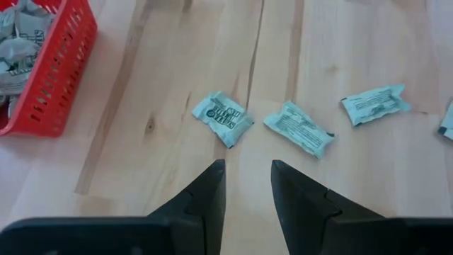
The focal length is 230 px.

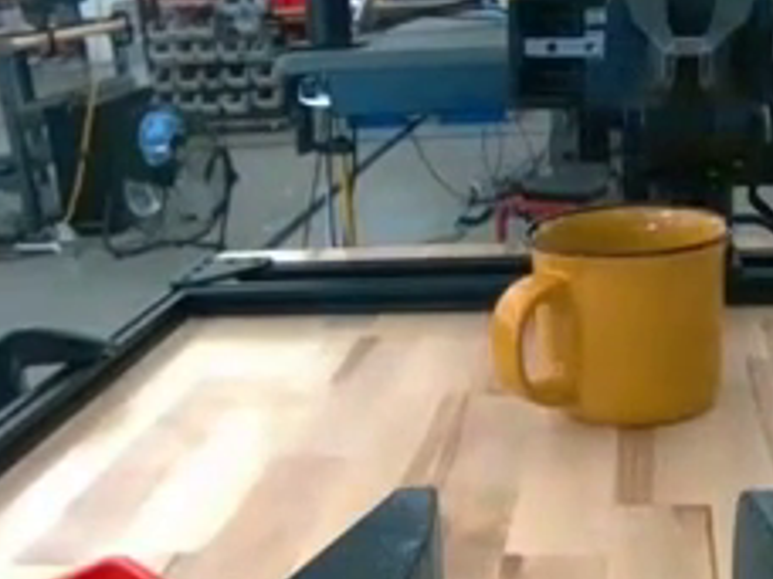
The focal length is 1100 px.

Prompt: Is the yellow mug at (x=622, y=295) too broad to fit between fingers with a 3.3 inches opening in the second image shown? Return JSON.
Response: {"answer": true}

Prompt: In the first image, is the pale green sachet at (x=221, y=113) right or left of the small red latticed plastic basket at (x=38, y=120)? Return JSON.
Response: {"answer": "right"}

